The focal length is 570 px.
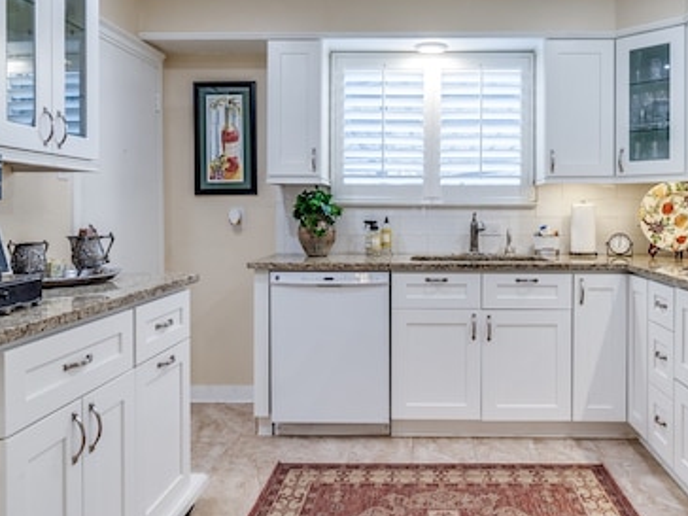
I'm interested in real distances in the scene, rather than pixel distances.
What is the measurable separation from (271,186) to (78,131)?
62.1 inches

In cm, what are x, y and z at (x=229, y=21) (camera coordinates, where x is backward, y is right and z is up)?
(-349, -67, 143)

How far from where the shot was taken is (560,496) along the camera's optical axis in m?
2.42

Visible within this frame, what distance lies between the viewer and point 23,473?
140cm

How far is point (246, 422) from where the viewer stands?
3.51m

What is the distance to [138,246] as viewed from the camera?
358 cm

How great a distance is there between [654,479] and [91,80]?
2.98 meters

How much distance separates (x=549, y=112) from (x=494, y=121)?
386 mm

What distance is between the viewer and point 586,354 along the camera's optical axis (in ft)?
9.73

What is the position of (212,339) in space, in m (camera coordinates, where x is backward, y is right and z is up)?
(-3.92, -0.85, -0.53)

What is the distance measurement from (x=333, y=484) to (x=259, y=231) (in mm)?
1757

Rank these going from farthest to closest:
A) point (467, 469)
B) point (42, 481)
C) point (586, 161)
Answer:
point (586, 161) > point (467, 469) > point (42, 481)

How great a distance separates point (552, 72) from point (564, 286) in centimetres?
128

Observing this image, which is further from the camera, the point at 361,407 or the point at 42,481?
the point at 361,407

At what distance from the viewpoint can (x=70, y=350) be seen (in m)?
1.58

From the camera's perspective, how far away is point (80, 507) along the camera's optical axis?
1.62 meters

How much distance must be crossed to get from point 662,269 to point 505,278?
0.77 m

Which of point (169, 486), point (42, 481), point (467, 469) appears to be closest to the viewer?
point (42, 481)

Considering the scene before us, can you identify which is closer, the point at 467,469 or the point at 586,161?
the point at 467,469

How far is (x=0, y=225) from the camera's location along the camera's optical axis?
2.40 metres

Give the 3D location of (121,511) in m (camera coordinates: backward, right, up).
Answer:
(-1.84, -0.65, -0.76)

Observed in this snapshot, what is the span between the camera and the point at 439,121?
357 cm

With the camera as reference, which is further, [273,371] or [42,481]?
[273,371]
